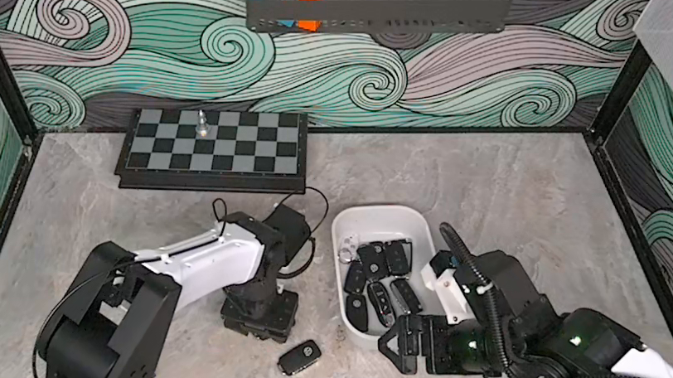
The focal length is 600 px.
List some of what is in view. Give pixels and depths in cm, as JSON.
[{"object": "black chessboard", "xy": [163, 149], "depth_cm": 116.8}]
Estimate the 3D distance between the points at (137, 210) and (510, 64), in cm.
76.0
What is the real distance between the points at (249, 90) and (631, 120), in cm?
74.9
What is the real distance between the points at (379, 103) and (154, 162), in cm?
46.7
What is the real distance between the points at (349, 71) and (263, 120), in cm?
19.5
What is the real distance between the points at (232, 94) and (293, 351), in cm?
53.3
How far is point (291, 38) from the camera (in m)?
1.112
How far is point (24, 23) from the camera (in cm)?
109.1
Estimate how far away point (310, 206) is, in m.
1.118
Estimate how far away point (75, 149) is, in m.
1.209
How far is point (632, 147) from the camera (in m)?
1.177
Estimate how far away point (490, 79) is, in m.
1.189
